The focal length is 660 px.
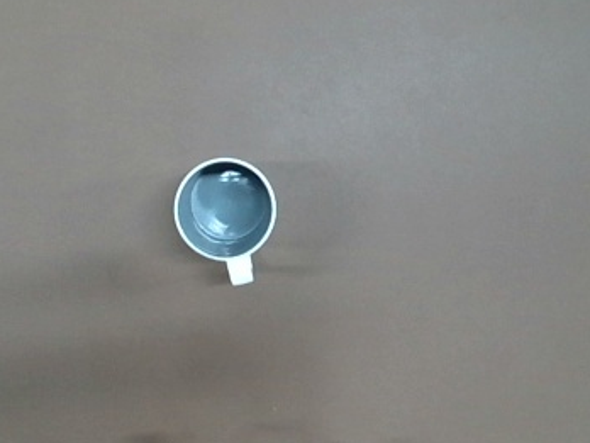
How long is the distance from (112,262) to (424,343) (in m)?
0.31

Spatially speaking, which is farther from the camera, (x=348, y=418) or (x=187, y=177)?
(x=348, y=418)

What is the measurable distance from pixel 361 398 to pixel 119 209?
0.966ft

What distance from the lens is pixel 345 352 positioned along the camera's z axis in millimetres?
633

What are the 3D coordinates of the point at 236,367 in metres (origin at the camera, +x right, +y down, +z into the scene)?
(-0.057, 0.141, 0.629)

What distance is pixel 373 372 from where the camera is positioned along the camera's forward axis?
635 mm

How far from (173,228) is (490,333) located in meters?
0.32

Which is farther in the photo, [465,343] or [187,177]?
[465,343]

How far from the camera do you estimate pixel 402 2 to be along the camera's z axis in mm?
606

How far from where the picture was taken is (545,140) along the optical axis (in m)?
0.62

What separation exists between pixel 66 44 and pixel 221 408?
0.37 m

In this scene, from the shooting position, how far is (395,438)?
0.64 meters

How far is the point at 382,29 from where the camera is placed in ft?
1.99

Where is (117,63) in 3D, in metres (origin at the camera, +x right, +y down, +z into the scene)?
(-0.164, -0.145, 0.598)

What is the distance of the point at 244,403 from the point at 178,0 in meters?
0.38

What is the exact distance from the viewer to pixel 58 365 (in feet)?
2.03

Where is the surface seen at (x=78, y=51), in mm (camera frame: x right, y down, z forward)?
(-199, -156, 595)

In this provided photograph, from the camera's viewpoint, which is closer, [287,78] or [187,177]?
[187,177]

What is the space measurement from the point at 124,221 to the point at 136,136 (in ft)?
0.26

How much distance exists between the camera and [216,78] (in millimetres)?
604

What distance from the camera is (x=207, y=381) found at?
0.63 metres
